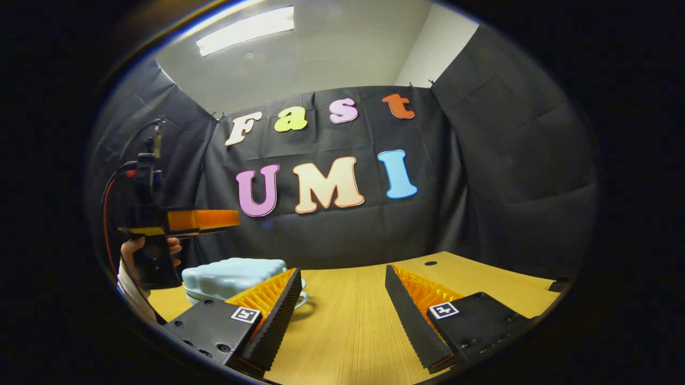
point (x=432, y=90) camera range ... 102 centimetres
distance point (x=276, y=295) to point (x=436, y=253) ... 85 centimetres
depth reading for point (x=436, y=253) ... 72 centimetres
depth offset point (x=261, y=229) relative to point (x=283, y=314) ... 75 centimetres
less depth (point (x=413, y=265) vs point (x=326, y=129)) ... point (x=413, y=265)
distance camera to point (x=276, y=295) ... 9 centimetres
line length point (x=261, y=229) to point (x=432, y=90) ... 171 centimetres
